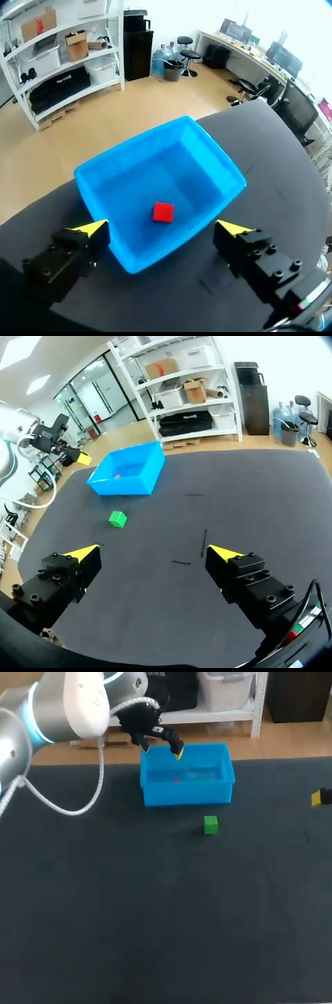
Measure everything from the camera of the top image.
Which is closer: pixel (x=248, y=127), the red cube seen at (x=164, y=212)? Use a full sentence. Between pixel (x=248, y=127) and the red cube seen at (x=164, y=212), the one closer to the camera is the red cube seen at (x=164, y=212).
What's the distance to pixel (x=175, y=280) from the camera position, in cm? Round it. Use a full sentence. From where the picture was taken, pixel (x=175, y=280) is about 19 cm away.
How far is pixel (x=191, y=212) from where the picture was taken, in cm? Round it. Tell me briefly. Pixel (x=191, y=212) sits 25 cm from the camera.
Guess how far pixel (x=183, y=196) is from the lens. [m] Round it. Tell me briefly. Pixel (x=183, y=196) lies at roughly 0.26 m from the camera.
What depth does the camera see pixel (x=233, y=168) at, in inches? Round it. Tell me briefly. Pixel (x=233, y=168) appears at a camera distance of 9 in.
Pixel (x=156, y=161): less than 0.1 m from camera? No.
